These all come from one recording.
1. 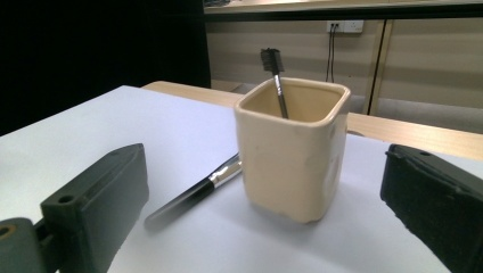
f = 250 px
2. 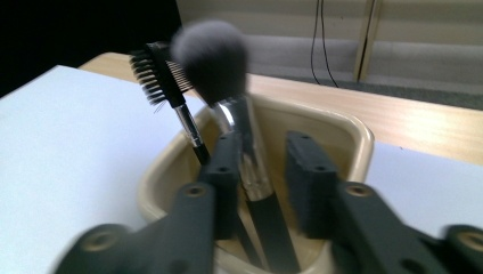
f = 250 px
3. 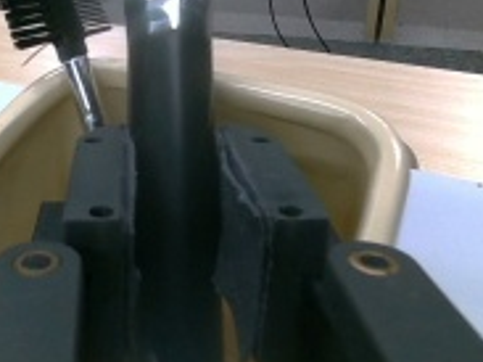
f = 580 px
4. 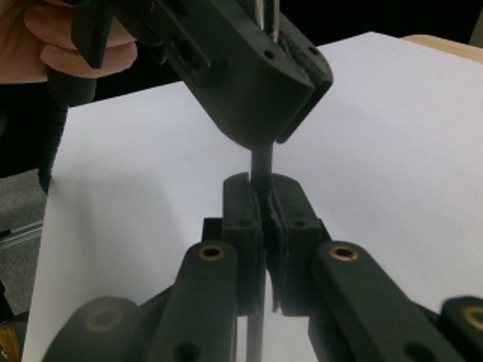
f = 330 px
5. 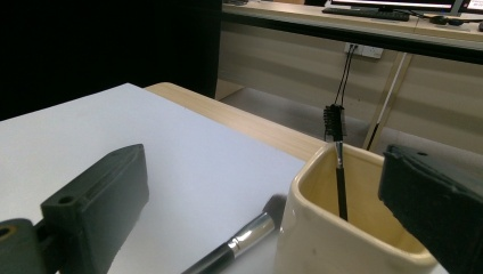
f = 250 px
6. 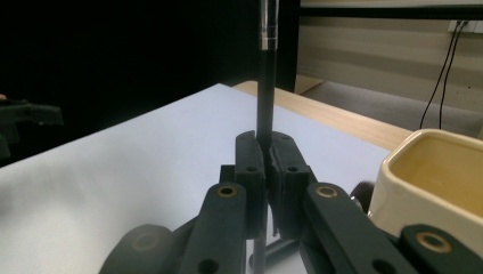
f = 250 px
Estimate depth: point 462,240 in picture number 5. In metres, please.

Roughly 0.061m

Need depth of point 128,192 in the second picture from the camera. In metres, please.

Roughly 0.238m

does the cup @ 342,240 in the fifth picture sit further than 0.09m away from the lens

Yes

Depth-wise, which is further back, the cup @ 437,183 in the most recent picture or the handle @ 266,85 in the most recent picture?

The cup

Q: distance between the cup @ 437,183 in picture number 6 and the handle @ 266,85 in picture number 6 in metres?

Roughly 0.202m

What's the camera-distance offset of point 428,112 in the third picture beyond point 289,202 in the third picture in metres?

Roughly 0.231m

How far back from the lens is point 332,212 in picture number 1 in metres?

Roughly 0.237m

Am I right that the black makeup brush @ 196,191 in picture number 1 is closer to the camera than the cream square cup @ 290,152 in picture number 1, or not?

No

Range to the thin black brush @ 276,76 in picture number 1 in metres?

Roughly 0.242m

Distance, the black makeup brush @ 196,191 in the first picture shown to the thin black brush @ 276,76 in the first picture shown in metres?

Roughly 0.143m

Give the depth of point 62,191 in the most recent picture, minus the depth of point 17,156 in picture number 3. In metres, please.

0.244m

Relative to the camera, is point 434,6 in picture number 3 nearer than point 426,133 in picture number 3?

No

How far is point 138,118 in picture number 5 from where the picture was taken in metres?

Roughly 0.432m

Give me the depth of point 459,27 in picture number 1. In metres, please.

Roughly 1.051m

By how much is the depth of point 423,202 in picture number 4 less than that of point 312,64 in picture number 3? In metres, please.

0.113m

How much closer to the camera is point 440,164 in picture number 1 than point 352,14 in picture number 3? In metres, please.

1.403m

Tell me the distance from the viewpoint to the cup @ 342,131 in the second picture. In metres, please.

Roughly 0.113m

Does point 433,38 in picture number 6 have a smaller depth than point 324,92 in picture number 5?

Yes

